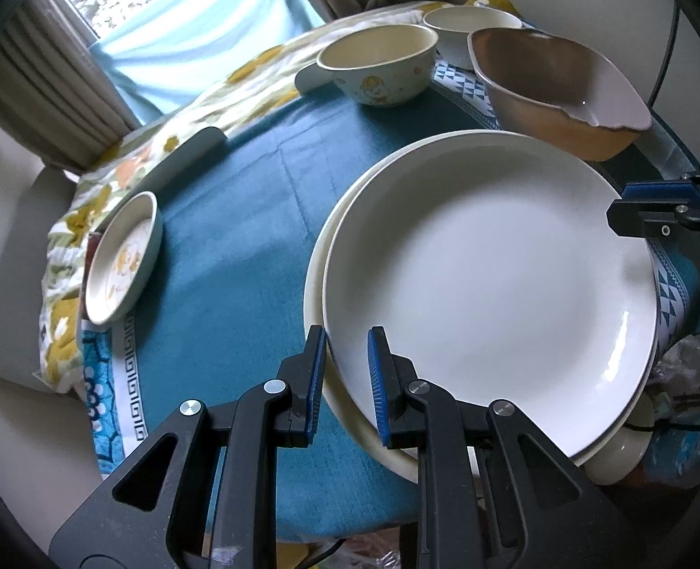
- How far is it from the small dish seen at (121, 258) over to the cream plate seen at (318, 276)? Report lengths in centimetres.
= 33
- am i right that the teal cloth seen at (239, 239) is further from camera than the white plate seen at (491, 280)
(Y/N)
= Y.
- What's the straight distance from the teal cloth seen at (239, 239) over to the white plate seen at (491, 280)? Report lengths in centimetres.
= 19
- The cream plate seen at (318, 276) closer than 20 centimetres to the lens? (Y/N)
= Y.
- How far would I have to move to get from pixel (153, 168) to pixel (327, 446) in a straight line? Report lengths in centimetres.
= 36
